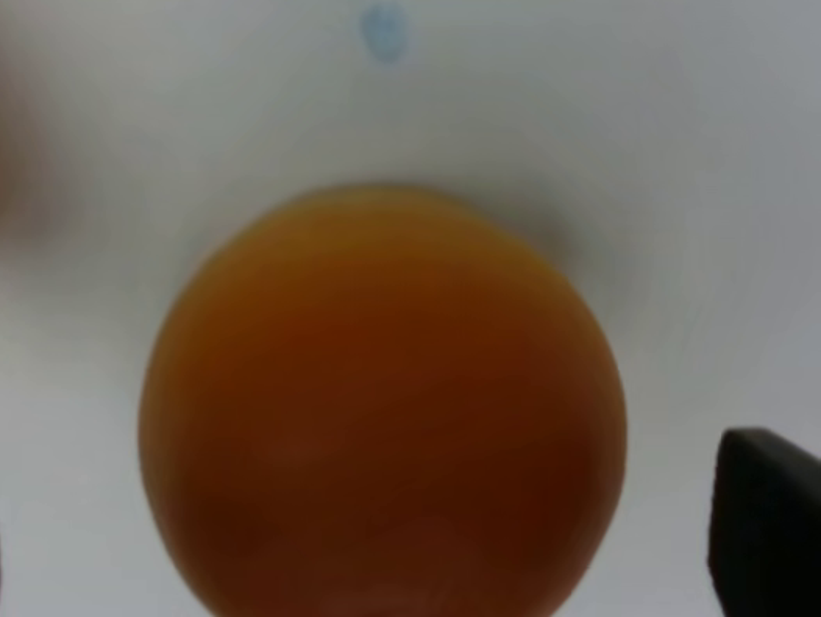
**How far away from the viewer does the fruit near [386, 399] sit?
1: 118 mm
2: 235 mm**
1: 118 mm

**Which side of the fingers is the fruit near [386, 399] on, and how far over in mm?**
4 mm right.

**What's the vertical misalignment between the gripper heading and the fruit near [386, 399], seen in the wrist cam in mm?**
11 mm up.

